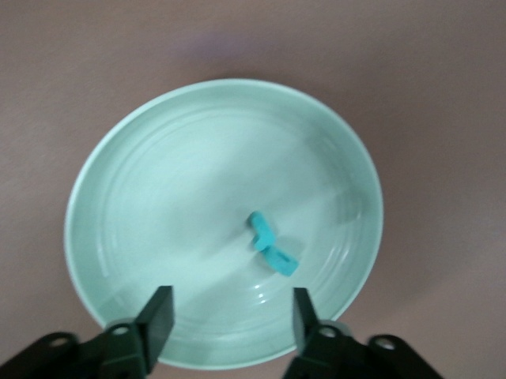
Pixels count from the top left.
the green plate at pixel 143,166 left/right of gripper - Left.
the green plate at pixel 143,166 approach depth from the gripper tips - 31 mm.
